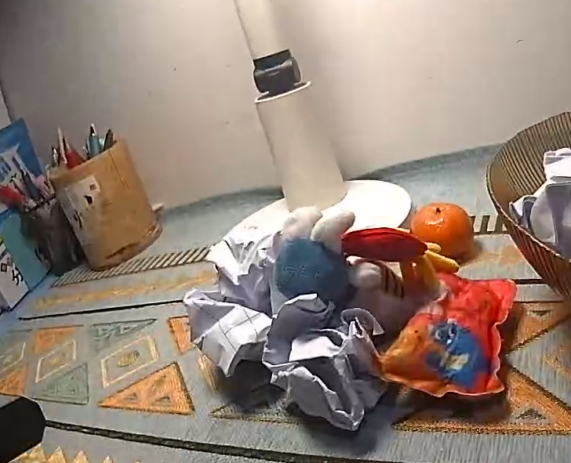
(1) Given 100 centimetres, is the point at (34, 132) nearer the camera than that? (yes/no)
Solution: yes
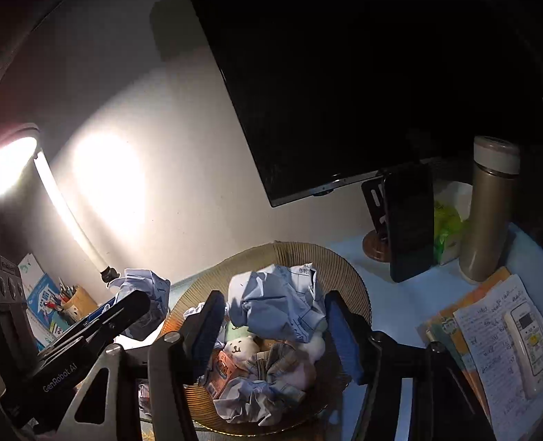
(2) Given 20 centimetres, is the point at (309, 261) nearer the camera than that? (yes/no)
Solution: no
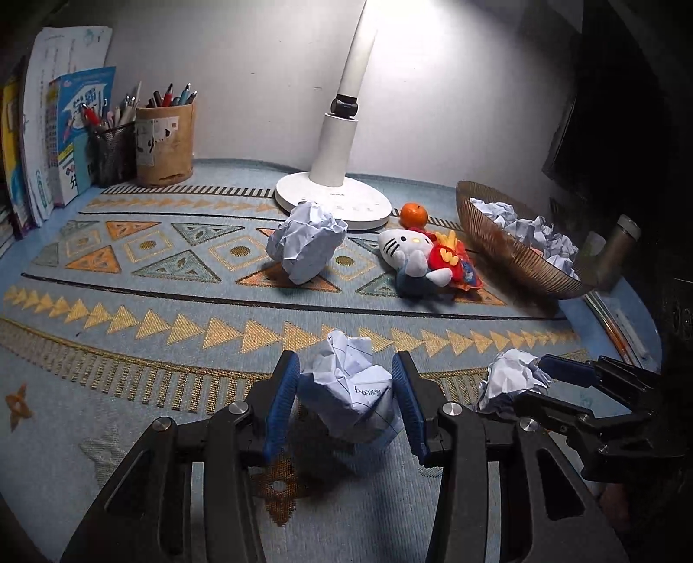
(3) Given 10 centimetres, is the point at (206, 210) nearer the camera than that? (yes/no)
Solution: no
